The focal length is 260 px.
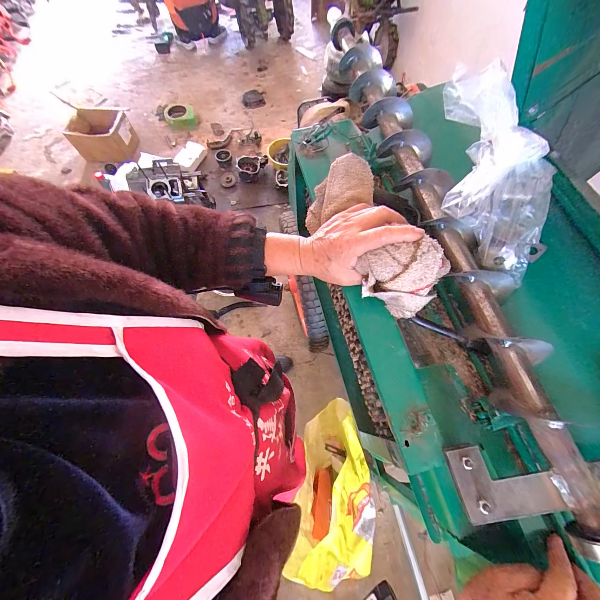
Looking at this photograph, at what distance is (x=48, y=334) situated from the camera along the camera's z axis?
0.148 metres

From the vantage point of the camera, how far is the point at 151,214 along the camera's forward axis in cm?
30.4

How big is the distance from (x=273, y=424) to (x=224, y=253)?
228 millimetres

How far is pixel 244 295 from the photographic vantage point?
1.274 feet

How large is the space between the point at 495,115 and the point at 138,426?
432 millimetres

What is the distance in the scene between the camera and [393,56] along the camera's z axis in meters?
1.992

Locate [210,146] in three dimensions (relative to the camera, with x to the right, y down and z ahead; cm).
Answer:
(-69.0, -118.6, 202.5)

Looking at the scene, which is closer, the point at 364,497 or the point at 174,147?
the point at 364,497

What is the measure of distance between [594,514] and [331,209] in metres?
0.401

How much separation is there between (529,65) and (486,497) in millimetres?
479

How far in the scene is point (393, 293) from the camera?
0.315 m

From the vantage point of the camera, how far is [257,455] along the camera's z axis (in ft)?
1.033

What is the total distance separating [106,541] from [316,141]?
53.1 cm

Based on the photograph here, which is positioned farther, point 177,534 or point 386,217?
point 386,217

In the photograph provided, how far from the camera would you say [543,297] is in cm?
32.5

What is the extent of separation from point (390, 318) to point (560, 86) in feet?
1.289

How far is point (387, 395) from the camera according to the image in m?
0.305

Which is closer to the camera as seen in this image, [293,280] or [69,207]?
[69,207]

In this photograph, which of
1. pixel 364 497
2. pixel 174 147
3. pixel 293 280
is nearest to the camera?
pixel 364 497

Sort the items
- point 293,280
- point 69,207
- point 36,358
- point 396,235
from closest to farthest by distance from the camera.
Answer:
1. point 36,358
2. point 69,207
3. point 396,235
4. point 293,280

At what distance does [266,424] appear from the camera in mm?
327

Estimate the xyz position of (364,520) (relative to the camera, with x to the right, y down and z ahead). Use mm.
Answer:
(221, 760, 904)

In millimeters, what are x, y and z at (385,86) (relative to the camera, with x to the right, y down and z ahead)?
(149, -373, 457)
